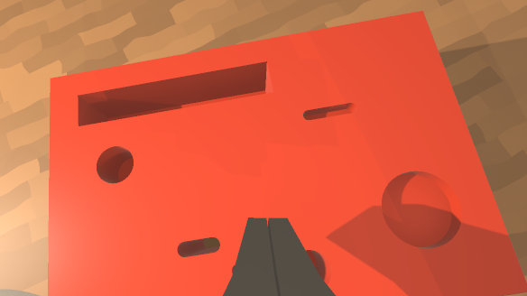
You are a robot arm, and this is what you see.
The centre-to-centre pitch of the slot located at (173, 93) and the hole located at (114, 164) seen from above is 0.045 m.
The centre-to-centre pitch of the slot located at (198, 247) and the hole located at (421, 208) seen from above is 0.098 m.
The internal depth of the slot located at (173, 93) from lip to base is 0.030 m.
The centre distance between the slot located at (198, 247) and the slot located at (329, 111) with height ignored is 0.087 m.
